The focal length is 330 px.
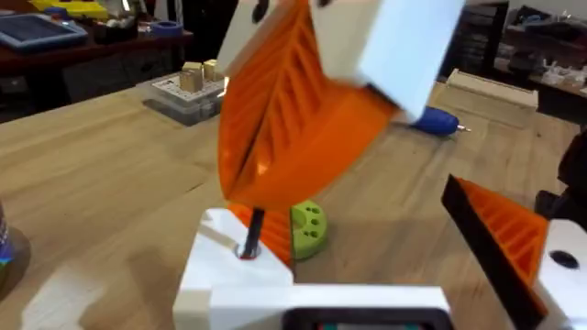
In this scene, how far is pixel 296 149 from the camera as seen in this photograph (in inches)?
3.17

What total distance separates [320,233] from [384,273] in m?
0.08

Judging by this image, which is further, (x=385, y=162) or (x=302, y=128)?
(x=385, y=162)

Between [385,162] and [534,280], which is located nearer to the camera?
[534,280]

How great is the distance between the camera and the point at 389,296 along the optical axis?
8.3 cm

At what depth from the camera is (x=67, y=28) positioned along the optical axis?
3.400ft

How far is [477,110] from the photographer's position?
2.386 feet

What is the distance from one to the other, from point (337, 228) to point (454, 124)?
0.35 m

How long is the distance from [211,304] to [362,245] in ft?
1.02

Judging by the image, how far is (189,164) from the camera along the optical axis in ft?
1.52

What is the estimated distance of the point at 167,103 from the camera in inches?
22.40

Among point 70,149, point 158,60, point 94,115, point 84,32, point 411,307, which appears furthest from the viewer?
point 158,60

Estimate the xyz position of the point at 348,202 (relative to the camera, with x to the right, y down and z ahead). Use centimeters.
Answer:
(7.4, 4.4, 43.4)

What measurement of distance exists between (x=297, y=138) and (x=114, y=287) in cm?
29.6

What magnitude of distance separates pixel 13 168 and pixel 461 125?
0.74 m

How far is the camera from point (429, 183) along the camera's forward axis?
0.49 metres

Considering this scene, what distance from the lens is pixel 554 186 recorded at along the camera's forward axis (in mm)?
520

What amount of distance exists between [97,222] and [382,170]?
377mm

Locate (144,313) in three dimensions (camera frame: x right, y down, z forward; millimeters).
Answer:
(-125, 124, 284)

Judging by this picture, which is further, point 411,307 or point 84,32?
point 84,32

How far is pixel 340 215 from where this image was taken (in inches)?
16.19

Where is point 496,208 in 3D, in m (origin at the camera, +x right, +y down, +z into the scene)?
(0.081, 0.016, 0.131)

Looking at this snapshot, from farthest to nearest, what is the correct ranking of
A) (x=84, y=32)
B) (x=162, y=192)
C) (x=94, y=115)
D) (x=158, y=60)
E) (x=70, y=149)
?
(x=158, y=60) > (x=84, y=32) > (x=94, y=115) > (x=70, y=149) > (x=162, y=192)
